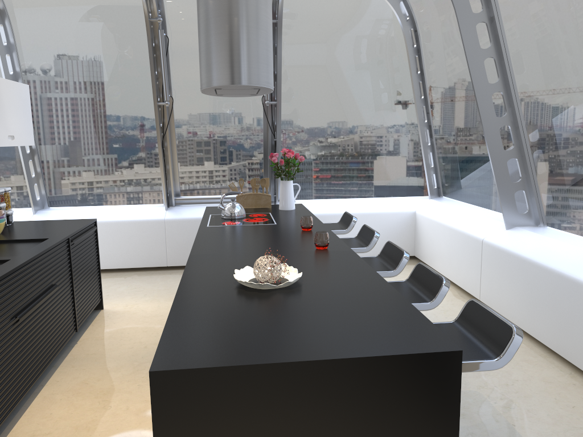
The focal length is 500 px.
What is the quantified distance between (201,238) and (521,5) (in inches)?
117

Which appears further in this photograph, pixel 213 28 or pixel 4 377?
pixel 213 28

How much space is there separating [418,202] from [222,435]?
5313 millimetres

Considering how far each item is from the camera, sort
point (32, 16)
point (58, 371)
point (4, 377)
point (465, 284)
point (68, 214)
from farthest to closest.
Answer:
point (68, 214) → point (32, 16) → point (465, 284) → point (58, 371) → point (4, 377)

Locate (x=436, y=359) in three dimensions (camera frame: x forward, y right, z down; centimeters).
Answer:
(165, 47, 46)

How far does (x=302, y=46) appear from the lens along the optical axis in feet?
19.0

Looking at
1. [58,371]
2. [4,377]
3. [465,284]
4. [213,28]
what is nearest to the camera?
[4,377]

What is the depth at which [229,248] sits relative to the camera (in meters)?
3.25

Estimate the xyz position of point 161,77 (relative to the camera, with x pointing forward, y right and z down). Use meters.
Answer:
(5.74, -1.48, -1.60)

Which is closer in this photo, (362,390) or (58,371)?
(362,390)

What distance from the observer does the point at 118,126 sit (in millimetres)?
5941

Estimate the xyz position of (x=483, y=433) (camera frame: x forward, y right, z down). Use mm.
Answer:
(2655, 1011, 1133)

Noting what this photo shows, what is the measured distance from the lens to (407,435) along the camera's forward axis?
1.68 m

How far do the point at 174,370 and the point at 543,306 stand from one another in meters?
3.01

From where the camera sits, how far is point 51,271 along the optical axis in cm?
344

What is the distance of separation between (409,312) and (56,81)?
514 centimetres

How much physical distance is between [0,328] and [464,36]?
3.96m

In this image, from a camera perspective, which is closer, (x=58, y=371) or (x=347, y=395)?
(x=347, y=395)

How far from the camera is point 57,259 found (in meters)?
3.55

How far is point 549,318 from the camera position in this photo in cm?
356

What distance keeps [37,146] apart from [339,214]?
3.67m

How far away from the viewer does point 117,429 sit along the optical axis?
274 centimetres

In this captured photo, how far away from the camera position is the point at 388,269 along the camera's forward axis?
3.12m
